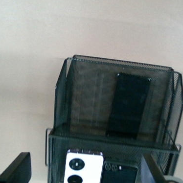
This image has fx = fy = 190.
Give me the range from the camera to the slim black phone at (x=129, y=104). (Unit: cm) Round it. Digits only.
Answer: 48
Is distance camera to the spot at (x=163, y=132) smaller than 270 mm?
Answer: Nope.
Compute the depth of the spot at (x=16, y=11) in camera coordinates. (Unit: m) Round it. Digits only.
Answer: 0.44
